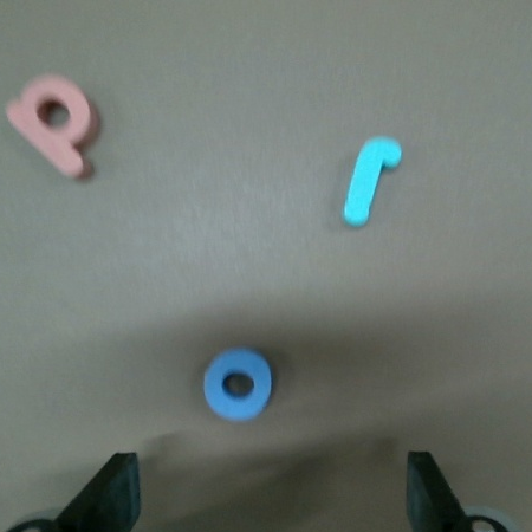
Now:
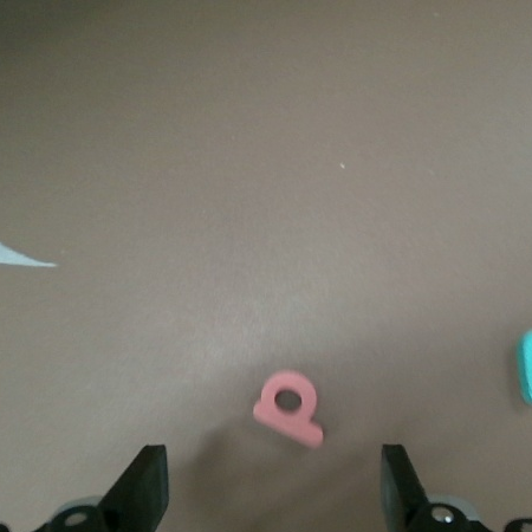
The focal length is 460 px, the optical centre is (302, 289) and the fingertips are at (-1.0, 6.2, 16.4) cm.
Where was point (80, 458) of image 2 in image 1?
out of view
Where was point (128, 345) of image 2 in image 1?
out of view
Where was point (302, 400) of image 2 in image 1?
[71, 117]
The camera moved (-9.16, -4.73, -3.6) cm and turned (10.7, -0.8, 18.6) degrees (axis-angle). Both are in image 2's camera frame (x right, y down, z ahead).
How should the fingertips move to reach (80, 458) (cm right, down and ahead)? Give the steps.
In image 1: out of view, so can't triangulate
Estimated depth ≈ 19.7 cm
Right of the camera = (x - centre x) · depth / focal length = (80 - 302) · 19.7 / 460 = -9.5 cm
Down from the camera = (y - centre y) · depth / focal length = (458 - 289) · 19.7 / 460 = 7.2 cm
Offset = (right, down, depth) - fingertips = (-9.5, 7.2, 19.7) - (-1.0, 6.2, 16.4) = (-8.5, 1.0, 3.3) cm
Between the fingers? no
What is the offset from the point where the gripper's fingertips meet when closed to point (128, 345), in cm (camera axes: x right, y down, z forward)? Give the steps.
In image 1: out of view, so can't triangulate
Estimated depth ≈ 20.6 cm
Right of the camera = (x - centre x) · depth / focal length = (128 - 302) · 20.6 / 460 = -7.8 cm
Down from the camera = (y - centre y) · depth / focal length = (345 - 289) · 20.6 / 460 = 2.5 cm
Offset = (right, down, depth) - fingertips = (-7.8, 2.5, 20.6) - (-1.0, 6.2, 16.4) = (-6.8, -3.7, 4.2) cm
Between the fingers? no
